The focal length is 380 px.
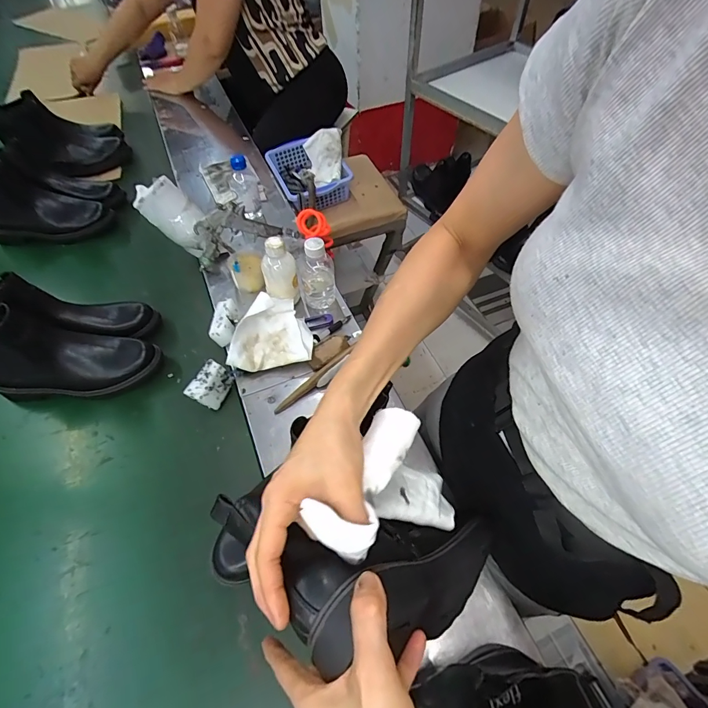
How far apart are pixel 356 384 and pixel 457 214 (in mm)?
180

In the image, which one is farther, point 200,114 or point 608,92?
point 200,114

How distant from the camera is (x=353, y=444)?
0.941 ft

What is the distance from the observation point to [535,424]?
0.314 meters

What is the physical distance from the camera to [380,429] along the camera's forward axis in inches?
12.69

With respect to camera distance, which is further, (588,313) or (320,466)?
(320,466)

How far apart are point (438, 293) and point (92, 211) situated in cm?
90.5

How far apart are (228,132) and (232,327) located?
0.793m

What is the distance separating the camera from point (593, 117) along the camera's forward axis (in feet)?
0.665

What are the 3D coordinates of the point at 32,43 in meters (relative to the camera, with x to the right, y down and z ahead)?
(-1.476, -1.422, 1.764)

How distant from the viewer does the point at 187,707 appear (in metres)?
0.451

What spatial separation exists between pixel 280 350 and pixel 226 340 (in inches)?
3.86

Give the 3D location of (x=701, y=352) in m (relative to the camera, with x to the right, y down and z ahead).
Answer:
(0.151, -0.001, 0.167)

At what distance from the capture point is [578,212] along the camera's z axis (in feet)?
0.700

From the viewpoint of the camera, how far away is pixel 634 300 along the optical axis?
0.188 m

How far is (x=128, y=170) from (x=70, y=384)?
0.779 m

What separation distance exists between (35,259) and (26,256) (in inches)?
2.80

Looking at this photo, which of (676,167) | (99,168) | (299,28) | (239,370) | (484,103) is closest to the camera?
(676,167)

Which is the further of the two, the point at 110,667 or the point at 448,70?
the point at 448,70

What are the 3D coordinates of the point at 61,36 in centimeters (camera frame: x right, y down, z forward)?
(-140.2, -152.2, 184.6)

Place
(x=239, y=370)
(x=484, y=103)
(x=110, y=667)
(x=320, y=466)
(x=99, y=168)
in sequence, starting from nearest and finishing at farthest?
(x=320, y=466), (x=110, y=667), (x=239, y=370), (x=99, y=168), (x=484, y=103)

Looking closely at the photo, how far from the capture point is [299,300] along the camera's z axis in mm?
725

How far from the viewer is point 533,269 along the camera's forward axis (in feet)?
0.794
